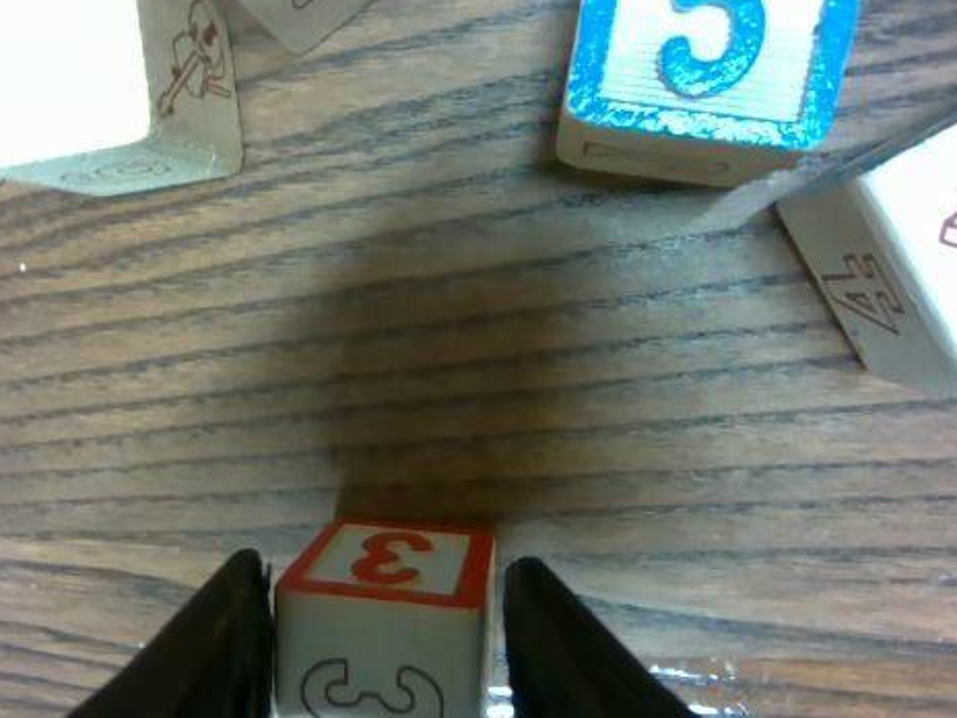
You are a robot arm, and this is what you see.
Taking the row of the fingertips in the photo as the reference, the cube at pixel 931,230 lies above it.
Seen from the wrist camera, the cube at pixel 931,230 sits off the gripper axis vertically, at 52 mm up.
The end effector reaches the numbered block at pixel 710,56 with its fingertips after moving 36 mm to the right, 69 mm up and 13 mm forward.
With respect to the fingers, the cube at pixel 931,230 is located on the right.
